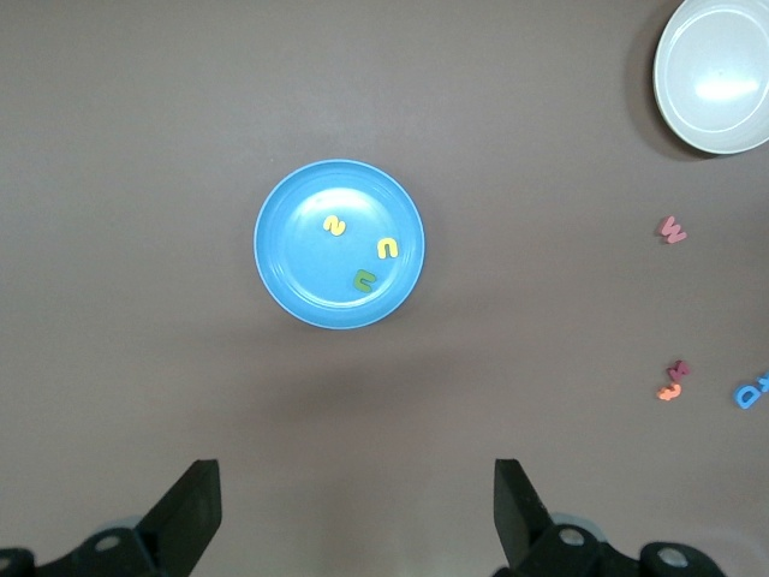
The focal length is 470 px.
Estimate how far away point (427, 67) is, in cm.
53.7
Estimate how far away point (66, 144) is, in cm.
51.9
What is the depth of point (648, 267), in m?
0.603
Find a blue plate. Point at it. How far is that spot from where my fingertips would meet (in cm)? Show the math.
Where the fingertips would meet: at (359, 469), depth: about 16.4 cm
Blue plate: at (340, 233), depth: about 55.3 cm
Ahead = object depth - fingertip depth = 55.3 - 16.4 = 38.9 cm
Right of the fingertips: about -4.6 cm
Down from the fingertips: about -13.3 cm
Distance = sqrt(ahead^2 + right^2 + down^2) = sqrt(38.9^2 + (-4.6)^2 + (-13.3)^2) = 41.4 cm
